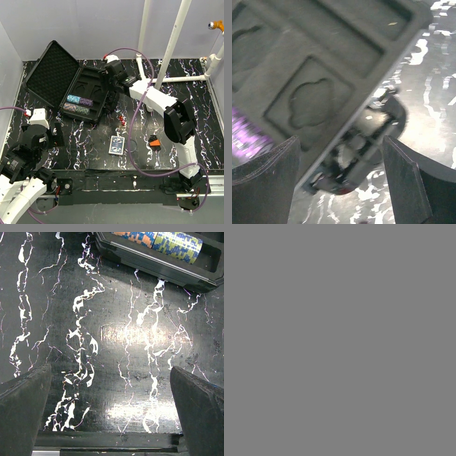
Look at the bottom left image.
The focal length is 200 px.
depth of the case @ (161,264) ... 300 mm.
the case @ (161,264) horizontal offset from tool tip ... Right 75 mm.
